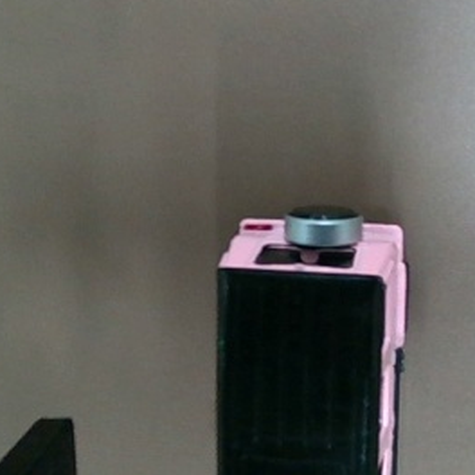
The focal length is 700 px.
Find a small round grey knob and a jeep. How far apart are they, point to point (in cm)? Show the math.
Small round grey knob: pixel (324, 227), depth ≈ 17.2 cm
Jeep: pixel (306, 403), depth ≈ 16.5 cm
Gap in the image plane ≈ 4.2 cm
Depth gap = 17.2 − 16.5 = 0.7 cm
Straight-line distance = √(gap in the image plane² + depth gap²) = √(4.2² + 0.7²) = 4.3 cm
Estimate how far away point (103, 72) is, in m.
0.22
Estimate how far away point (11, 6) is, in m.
0.23
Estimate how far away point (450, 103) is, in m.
0.21
